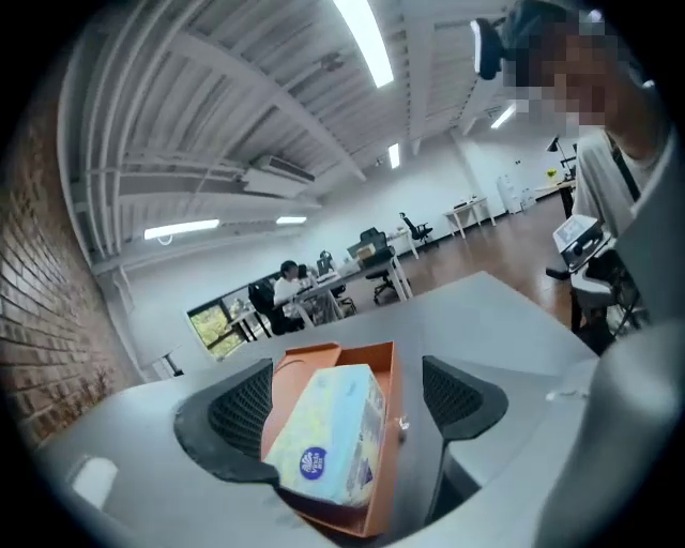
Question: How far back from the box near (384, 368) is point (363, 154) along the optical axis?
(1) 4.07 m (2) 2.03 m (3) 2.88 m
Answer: 3

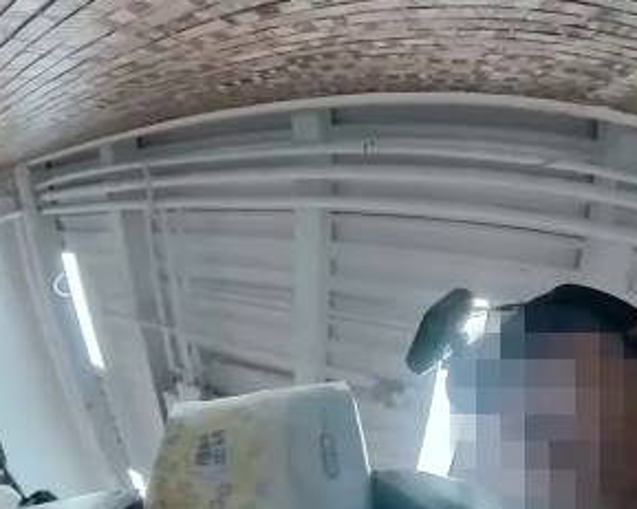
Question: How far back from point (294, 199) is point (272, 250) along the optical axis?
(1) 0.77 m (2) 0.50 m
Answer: 2

